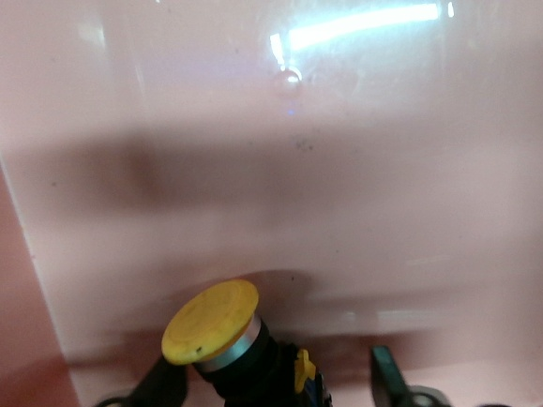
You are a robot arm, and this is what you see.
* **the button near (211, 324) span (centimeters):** 3.9
